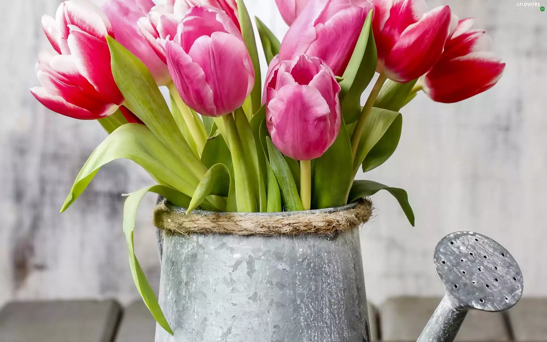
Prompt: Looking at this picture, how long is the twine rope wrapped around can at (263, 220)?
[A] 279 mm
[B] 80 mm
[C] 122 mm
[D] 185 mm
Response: C

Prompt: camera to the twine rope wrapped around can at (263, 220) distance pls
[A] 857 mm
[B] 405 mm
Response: B

